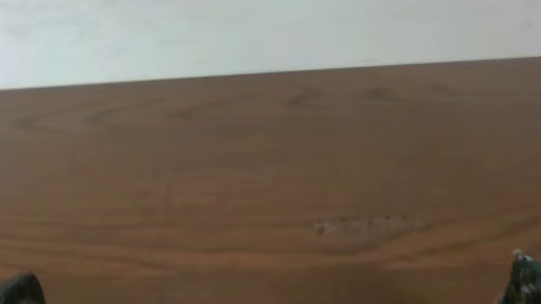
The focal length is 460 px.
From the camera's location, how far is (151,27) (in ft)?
1.855

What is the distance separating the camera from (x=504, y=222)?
34.6cm

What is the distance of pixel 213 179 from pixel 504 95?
1.106 feet

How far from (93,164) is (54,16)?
22.9 cm

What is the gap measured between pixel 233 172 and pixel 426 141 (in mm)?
188

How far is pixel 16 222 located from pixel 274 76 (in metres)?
0.346

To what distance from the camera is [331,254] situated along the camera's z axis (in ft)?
1.083

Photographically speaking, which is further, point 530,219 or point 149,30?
point 149,30

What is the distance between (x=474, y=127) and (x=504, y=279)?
7.90 inches

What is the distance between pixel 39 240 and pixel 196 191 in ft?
0.433

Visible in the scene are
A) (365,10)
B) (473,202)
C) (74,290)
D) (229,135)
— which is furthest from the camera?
(365,10)

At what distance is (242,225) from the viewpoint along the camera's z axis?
1.190 feet

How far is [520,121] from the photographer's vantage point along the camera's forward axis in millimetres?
465

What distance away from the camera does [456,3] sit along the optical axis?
0.559 m

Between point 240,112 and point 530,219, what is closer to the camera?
point 530,219

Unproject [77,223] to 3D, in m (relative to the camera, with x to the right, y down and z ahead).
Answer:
(-0.160, 0.059, 0.378)

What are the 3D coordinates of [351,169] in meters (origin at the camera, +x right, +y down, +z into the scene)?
(0.073, 0.016, 0.416)

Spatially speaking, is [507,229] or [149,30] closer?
[507,229]

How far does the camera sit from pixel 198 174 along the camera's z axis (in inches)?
16.77

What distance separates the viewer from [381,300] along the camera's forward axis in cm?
29.4

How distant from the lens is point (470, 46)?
586 mm

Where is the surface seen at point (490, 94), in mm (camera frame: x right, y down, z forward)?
(247, -65, 519)

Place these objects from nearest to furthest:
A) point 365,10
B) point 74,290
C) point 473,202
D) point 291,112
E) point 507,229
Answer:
point 74,290 < point 507,229 < point 473,202 < point 291,112 < point 365,10
